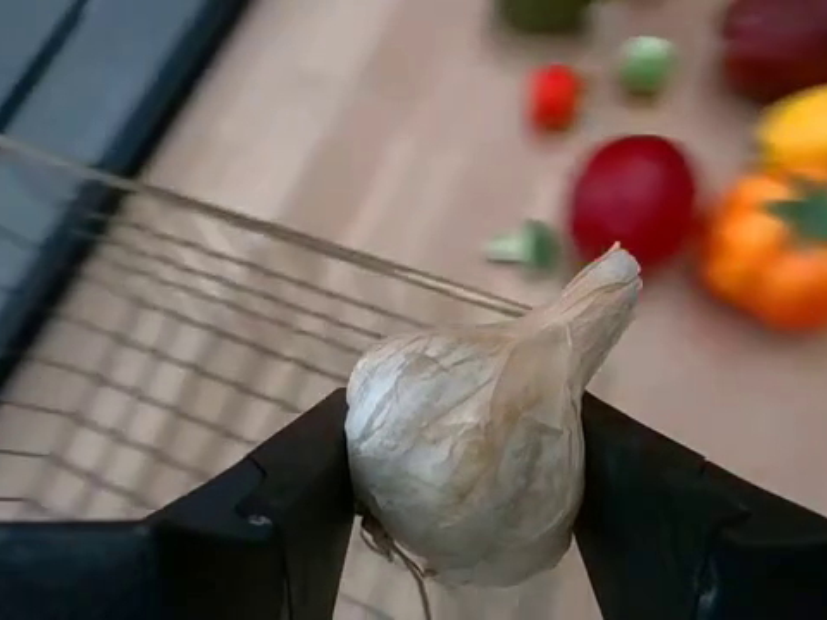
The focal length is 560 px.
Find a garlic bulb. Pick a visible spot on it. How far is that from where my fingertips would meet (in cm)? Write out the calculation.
Where the fingertips would meet: pixel (465, 413), depth ~ 11.0 cm
Garlic bulb: pixel (481, 429), depth ~ 8.4 cm
Forward = object depth - fingertip depth = 8.4 - 11.0 = -2.6 cm
Right of the fingertips ~ 0.0 cm
Down from the fingertips ~ -0.2 cm
Distance = sqrt(forward**2 + right**2 + down**2) = sqrt((-2.6)**2 + 0.0**2 + (-0.2)**2) = 2.6 cm
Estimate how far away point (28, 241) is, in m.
0.353
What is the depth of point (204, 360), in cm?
32.6
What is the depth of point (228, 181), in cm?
35.8
